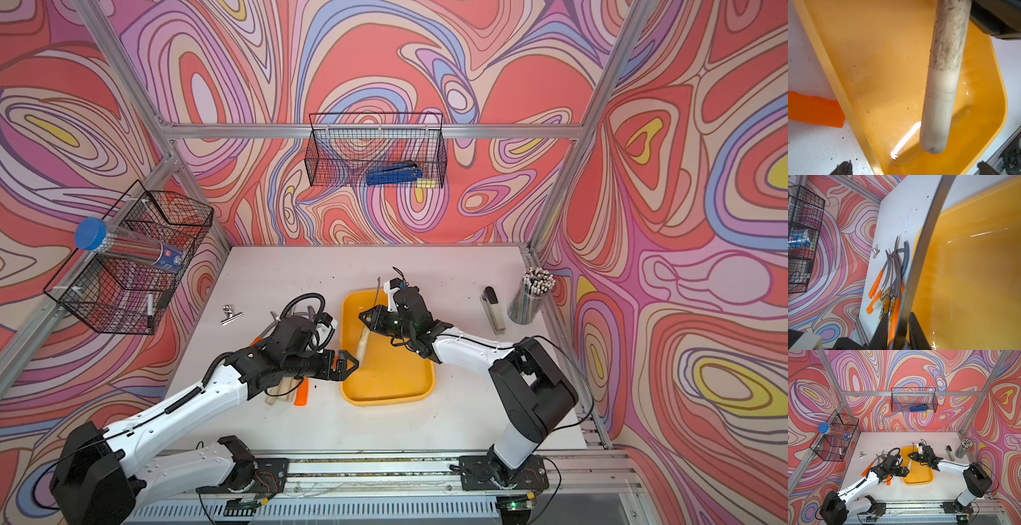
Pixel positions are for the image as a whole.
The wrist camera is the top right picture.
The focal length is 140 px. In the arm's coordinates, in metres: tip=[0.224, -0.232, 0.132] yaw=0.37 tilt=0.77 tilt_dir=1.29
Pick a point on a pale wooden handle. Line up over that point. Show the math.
Pale wooden handle: at (945, 72)
Going straight down, the gripper lands at: (869, 138)
Error right in the image ~ 0.016 m
Error up in the image ~ 0.063 m
Image right, in the arm's axes = (cos(yaw), sin(yaw)) = (cos(0.37), sin(0.37)) = (0.932, 0.362)
Image up, in the arm's axes = (-sin(yaw), cos(yaw)) = (-0.362, 0.932)
Move = error right * image right + error up * image up = 0.016 * (0.932, 0.362) + 0.063 * (-0.362, 0.932) = (-0.008, 0.065) m
New position = tip + move = (0.224, -0.232) + (-0.008, 0.065) = (0.216, -0.167) m
Length of the move = sqrt((-0.008)**2 + 0.065**2) = 0.065 m
Lined up to begin with (within 0.02 m)? 0.065 >= 0.02, so no
